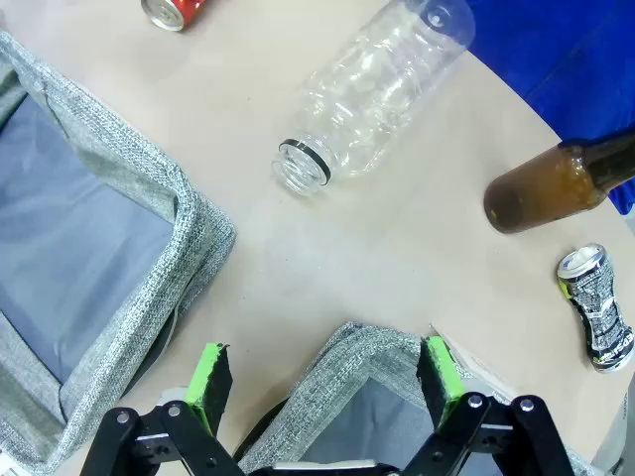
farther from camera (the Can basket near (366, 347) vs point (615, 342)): point (615, 342)
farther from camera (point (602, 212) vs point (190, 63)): point (602, 212)
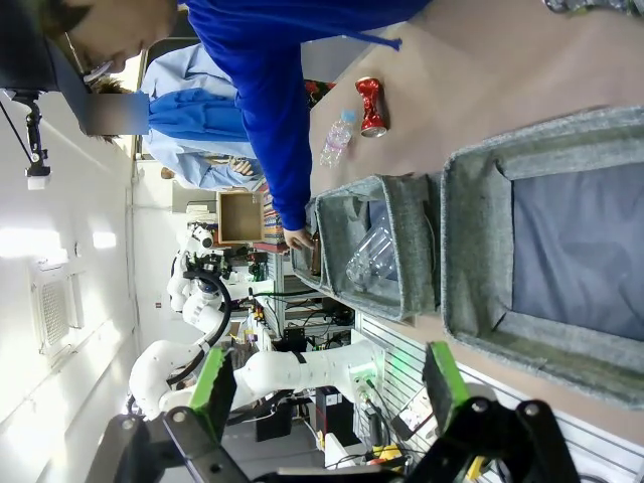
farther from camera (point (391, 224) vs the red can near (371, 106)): the red can near (371, 106)
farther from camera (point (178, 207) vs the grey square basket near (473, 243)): point (178, 207)
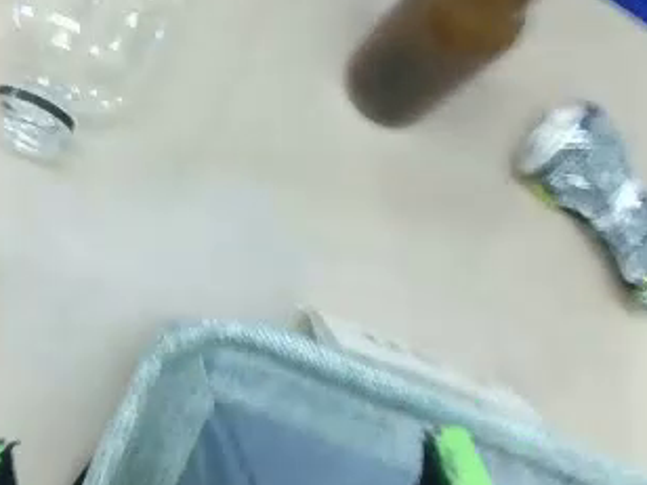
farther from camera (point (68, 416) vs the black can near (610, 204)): the black can near (610, 204)
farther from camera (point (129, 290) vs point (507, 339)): point (507, 339)
